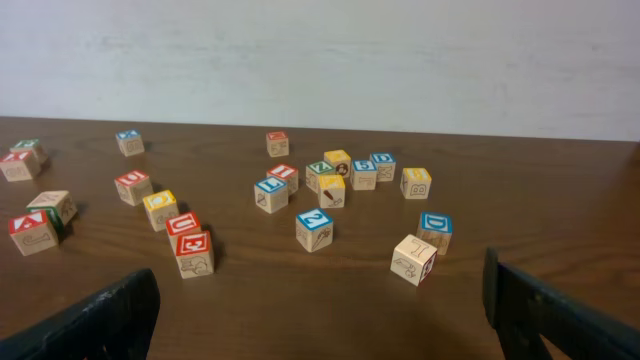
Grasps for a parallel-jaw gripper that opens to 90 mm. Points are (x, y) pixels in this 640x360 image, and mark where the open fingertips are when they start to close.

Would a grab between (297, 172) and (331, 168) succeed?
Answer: No

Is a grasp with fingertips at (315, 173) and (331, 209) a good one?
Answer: Yes

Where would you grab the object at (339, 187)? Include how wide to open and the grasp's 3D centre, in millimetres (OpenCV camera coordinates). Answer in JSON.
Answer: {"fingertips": [[304, 178], [348, 205]], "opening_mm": 83, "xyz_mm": [11, 16, 426]}

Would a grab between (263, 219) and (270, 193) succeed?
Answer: No

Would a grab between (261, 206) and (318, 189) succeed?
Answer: No

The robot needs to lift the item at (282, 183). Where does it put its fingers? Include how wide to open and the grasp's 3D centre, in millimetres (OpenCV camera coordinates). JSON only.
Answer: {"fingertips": [[247, 202], [306, 186]], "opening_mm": 80, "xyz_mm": [-50, 20, 418]}

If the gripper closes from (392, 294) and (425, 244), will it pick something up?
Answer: No

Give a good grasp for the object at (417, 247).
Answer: [[382, 249], [443, 288]]

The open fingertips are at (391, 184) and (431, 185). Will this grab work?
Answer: Yes

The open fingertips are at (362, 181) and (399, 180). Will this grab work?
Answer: No

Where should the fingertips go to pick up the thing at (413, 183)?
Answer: [[394, 189], [432, 189]]

